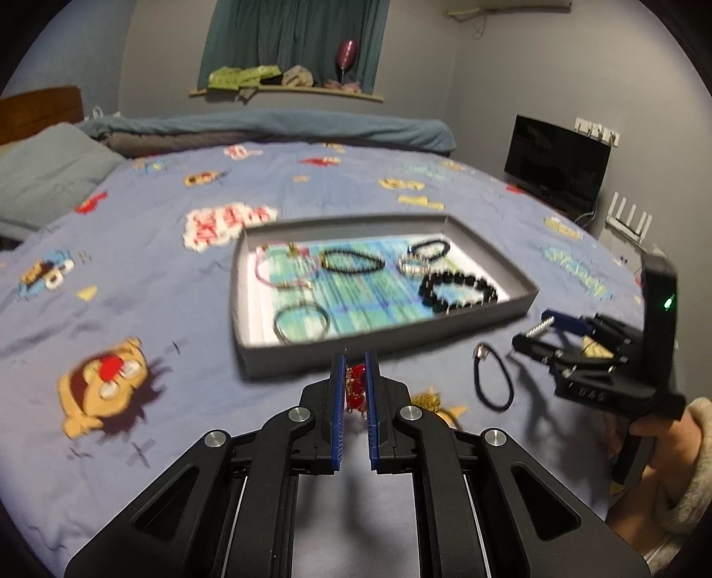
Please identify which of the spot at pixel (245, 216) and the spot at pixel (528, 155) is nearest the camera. the spot at pixel (245, 216)
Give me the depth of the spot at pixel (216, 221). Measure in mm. roughly 363 mm
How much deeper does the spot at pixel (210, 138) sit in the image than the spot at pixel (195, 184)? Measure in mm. roughly 328 mm
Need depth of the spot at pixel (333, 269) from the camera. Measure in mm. roughly 299 mm
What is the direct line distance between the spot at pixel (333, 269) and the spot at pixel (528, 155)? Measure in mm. roughly 1751 mm
